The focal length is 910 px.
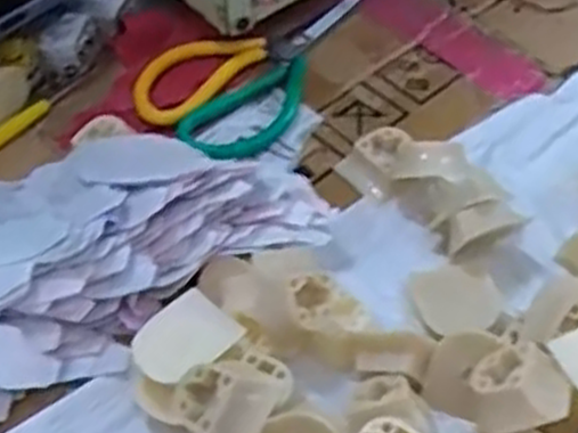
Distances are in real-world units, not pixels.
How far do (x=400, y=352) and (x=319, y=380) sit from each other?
0.175ft

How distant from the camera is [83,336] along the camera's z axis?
0.475 meters

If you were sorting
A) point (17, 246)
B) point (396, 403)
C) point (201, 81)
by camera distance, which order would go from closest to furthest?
point (396, 403) → point (17, 246) → point (201, 81)

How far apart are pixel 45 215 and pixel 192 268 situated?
0.082 meters

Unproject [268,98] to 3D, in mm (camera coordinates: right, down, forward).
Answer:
(-14, -79, 606)

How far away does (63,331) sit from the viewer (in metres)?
0.468

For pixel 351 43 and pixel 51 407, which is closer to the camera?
pixel 51 407

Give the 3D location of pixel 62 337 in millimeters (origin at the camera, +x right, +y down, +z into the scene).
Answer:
(-116, 62, 468)

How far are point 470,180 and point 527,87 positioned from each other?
134 millimetres

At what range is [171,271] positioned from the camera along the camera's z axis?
0.479 metres

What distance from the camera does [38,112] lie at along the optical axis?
60.7cm

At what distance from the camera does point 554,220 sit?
0.544 meters

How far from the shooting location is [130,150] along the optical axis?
1.723ft

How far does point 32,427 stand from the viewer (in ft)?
1.475

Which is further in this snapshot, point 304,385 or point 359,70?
point 359,70

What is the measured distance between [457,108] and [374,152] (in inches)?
3.02

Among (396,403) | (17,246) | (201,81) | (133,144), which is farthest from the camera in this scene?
(201,81)

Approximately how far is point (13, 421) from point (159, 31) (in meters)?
0.306

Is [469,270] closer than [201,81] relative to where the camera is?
Yes

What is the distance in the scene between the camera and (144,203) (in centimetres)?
47.1

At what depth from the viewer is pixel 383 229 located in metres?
0.534

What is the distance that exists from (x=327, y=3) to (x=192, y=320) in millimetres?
291

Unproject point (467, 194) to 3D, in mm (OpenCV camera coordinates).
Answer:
(100, -13, 506)
